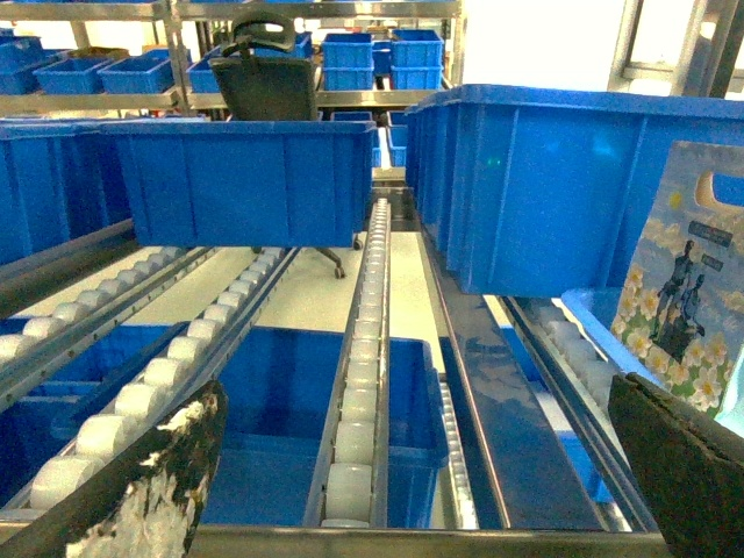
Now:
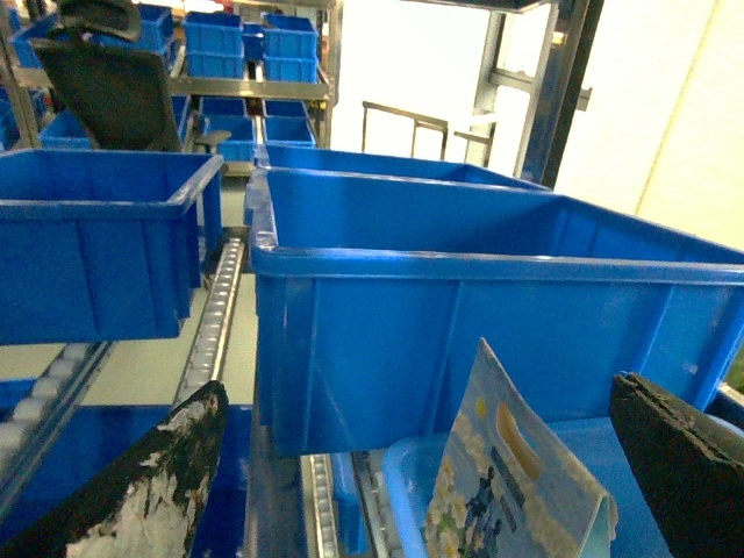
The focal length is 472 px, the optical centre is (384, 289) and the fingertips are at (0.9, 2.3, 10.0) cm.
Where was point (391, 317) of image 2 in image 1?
[576, 153]
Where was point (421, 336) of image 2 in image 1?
[603, 175]
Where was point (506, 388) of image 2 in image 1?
[708, 156]
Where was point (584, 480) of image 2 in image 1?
out of view
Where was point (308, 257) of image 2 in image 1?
[504, 87]
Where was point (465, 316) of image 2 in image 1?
[646, 157]
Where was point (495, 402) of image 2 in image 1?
[694, 180]
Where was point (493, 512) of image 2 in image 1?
[692, 275]
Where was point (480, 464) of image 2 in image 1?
[675, 248]
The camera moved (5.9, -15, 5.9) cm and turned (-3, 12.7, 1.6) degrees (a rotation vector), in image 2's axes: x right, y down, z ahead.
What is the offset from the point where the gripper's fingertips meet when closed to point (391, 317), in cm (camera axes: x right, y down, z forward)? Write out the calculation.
In image 1: (576, 153)
Lens distortion: small
Corrected for the turn = (576, 153) rotated by (3, -12.7, -1.6) degrees = (461, 131)
Disparity in y = 131 - 317 = -186 px
Pixels from centre = 131 - 289 = -158 px
Depth = (focal length * move down - pixels from centre * move ahead) / disparity = (472 * (-15) - (-158) * 5.9) / (-186) = (-7080 - (-932.2)) / (-186) = -6147.8 / (-186) = 33.1 cm
Right of the camera = (x - centre x) * depth / focal length = (391 - 384) * 33.1 / 472 = 0.5 cm
Down from the camera = (y - centre y) * depth / focal length = (317 - 289) * 33.1 / 472 = 2.0 cm
From the fingertips = (right, down, depth) - fingertips = (0.5, 2.0, 33.1) - (0.9, 2.3, 10.0) = (-0.4, -0.3, 23.1) cm
Would the fingertips close on that exact spot? no
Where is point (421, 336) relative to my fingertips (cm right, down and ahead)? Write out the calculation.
In image 1: (603, 175)
Lens distortion: small
Corrected for the turn = (603, 175) rotated by (3, -12.7, -1.6) degrees = (485, 153)
Disparity in y = 153 - 336 = -183 px
Pixels from centre = 153 - 289 = -136 px
Depth = (focal length * move down - pixels from centre * move ahead) / disparity = (472 * (-15) - (-136) * 5.9) / (-183) = (-7080 - (-802.4)) / (-183) = -6277.6 / (-183) = 34.3 cm
Right of the camera = (x - centre x) * depth / focal length = (421 - 384) * 34.3 / 472 = 2.7 cm
Down from the camera = (y - centre y) * depth / focal length = (336 - 289) * 34.3 / 472 = 3.4 cm
From the fingertips = (right, down, depth) - fingertips = (2.7, 3.4, 34.3) - (0.9, 2.3, 10.0) = (1.8, 1.1, 24.3) cm
Would the fingertips close on that exact spot? no
